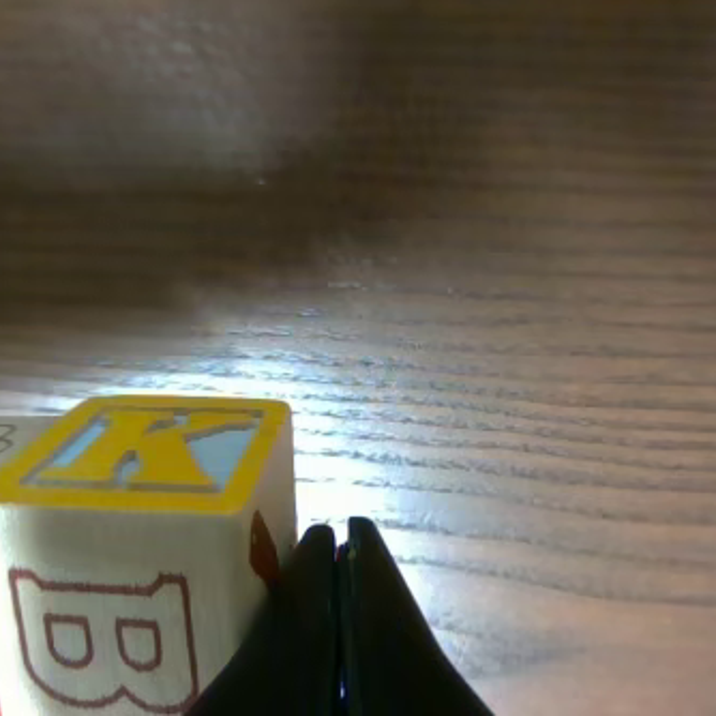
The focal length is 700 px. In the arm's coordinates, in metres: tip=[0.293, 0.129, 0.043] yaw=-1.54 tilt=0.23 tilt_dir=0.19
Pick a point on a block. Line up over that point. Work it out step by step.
Block: at (129, 521)
Spot straight below the gripper: (332, 435)
Gap right in the image ≈ -0.019 m
Gap up in the image ≈ 0.019 m, after correcting for the viewing angle (in raw pixels, the point is below the landing spot)
Image right, in the arm's axes = (cos(yaw), sin(yaw)) = (cos(-1.54), sin(-1.54)) = (0.031, -1.000)
Image up, in the arm's axes = (-sin(yaw), cos(yaw)) = (1.000, 0.031)
Move = gap right * image right + gap up * image up = -0.019 * (0.031, -1.000) + 0.019 * (1.000, 0.031) = (0.018, 0.020) m
Target = tip + move = (0.293, 0.129) + (0.018, 0.020) = (0.311, 0.149) m
Distance to move = sqrt(0.018^2 + 0.020^2) = 0.027 m
Already lined up (within 0.02 m)? 0.027 >= 0.02, so no
